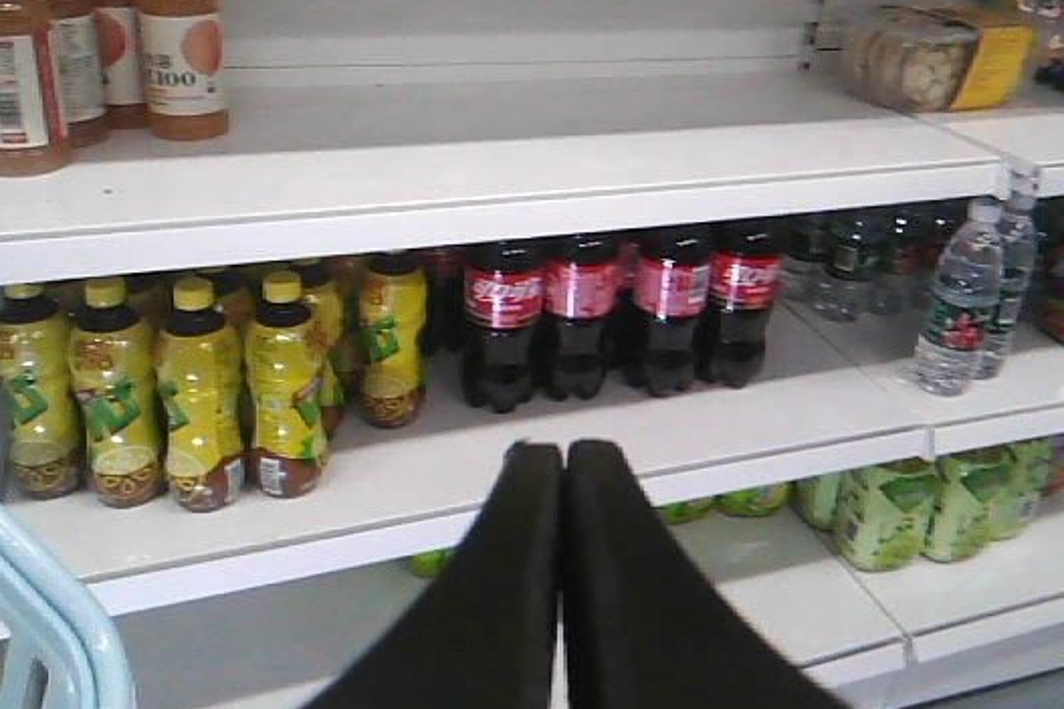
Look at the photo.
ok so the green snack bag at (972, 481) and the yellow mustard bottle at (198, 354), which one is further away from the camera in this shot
the green snack bag
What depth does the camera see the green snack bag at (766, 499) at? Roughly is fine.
approximately 50 inches
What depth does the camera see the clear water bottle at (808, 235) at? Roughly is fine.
approximately 50 inches
